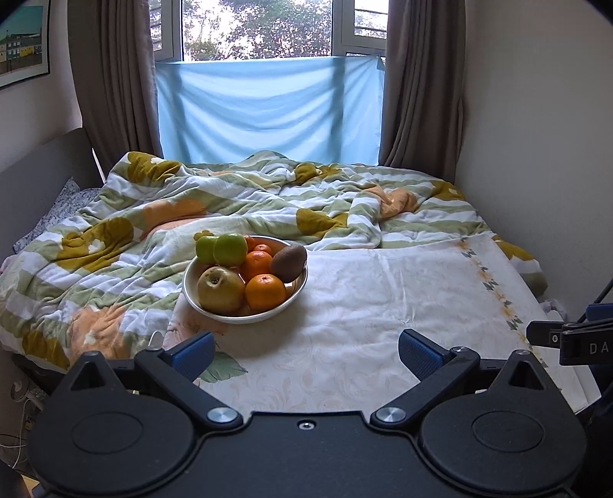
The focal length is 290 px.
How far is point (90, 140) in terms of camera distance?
1.14 metres

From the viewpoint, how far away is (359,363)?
13.44 inches

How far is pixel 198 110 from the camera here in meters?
1.33

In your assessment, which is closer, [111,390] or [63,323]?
[111,390]

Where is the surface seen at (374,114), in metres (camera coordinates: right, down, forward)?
(0.391, -0.875, 1.432)

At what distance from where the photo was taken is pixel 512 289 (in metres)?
0.43

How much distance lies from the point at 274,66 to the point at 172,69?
21.95 inches

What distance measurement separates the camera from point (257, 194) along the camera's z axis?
3.314 feet

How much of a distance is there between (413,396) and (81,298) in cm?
88.5

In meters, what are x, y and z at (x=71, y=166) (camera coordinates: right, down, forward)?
(-1.190, -0.513, 1.007)

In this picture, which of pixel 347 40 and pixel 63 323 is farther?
pixel 347 40

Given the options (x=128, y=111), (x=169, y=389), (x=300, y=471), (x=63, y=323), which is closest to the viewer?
(x=300, y=471)

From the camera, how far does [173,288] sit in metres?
0.70

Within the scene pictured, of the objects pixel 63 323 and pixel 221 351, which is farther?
pixel 63 323

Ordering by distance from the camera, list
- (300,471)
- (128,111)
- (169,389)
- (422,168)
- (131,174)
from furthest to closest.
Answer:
1. (422,168)
2. (128,111)
3. (131,174)
4. (169,389)
5. (300,471)

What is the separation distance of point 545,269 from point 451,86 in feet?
3.33

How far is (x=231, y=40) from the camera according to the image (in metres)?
1.11

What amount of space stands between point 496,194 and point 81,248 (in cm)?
164.6

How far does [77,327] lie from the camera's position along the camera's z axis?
1.856ft

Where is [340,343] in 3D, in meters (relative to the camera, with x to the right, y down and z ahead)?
(0.045, 0.099, 0.366)

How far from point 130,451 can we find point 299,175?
48.78 inches

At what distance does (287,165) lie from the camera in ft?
4.17

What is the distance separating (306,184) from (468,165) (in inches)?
33.45
